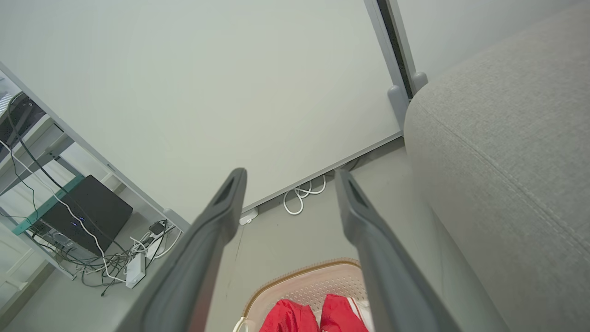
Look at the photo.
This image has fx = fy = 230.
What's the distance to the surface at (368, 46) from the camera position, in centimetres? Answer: 62.4
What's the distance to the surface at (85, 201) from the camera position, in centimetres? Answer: 160.0
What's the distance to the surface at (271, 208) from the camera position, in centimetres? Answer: 96.5
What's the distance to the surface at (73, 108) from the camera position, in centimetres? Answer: 67.7
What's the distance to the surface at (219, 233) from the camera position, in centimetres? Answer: 7.7
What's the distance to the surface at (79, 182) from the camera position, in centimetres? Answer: 163.7
